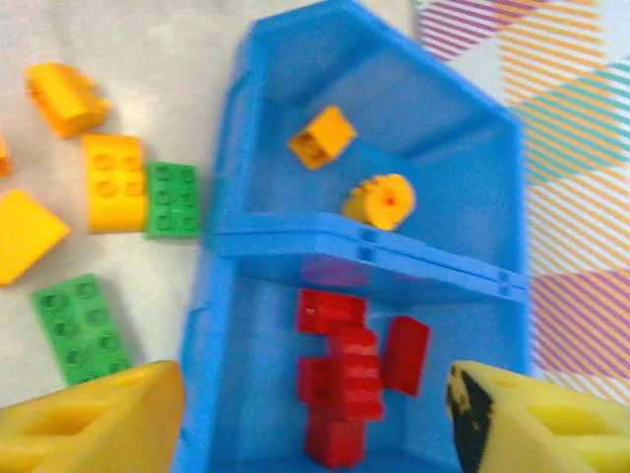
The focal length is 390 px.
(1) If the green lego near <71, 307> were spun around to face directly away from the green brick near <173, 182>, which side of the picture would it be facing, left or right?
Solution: Left
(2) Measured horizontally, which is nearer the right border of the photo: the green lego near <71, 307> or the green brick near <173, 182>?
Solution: The green brick
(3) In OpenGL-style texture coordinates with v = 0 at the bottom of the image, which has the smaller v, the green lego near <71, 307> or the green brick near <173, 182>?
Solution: The green lego
